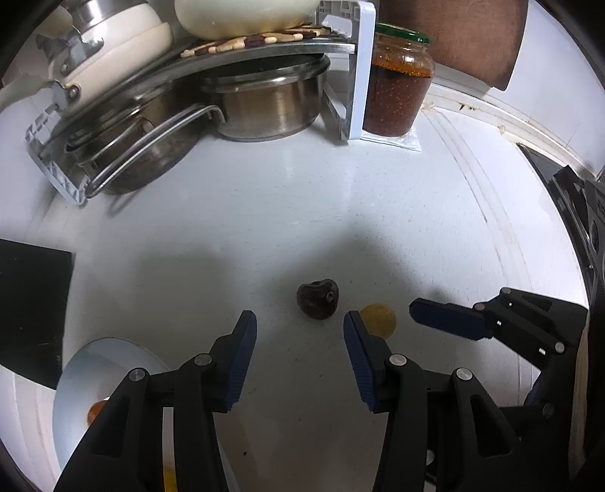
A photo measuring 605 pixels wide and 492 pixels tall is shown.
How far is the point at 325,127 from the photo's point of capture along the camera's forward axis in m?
0.266

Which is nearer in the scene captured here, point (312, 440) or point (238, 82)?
point (312, 440)

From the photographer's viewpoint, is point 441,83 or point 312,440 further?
point 441,83

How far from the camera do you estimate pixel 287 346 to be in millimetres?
156

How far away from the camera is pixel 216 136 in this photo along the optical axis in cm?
26.9

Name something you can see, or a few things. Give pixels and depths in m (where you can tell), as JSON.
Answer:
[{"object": "pale plate", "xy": [98, 363]}, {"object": "white bench", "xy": [287, 212], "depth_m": 0.207}, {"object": "orange fruit", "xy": [96, 411]}, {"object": "round yellow fruit", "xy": [379, 320], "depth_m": 0.140}, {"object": "rack", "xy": [352, 72], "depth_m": 0.157}]

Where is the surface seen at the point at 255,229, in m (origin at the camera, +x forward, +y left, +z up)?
(0.200, 0.038, 0.024)

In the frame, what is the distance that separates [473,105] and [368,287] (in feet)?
1.475

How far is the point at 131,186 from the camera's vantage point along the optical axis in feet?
0.741

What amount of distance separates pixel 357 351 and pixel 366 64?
21.6cm

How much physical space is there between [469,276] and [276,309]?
17.4 cm

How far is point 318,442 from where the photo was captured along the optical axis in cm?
12.3

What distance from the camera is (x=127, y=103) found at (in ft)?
0.482

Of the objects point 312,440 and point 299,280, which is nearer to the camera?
point 312,440

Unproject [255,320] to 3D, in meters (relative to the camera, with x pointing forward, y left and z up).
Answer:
(0.117, 0.023, -0.033)

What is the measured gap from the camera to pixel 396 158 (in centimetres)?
23.9

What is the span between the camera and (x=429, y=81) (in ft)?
0.584

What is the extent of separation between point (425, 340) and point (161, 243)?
9.74 inches
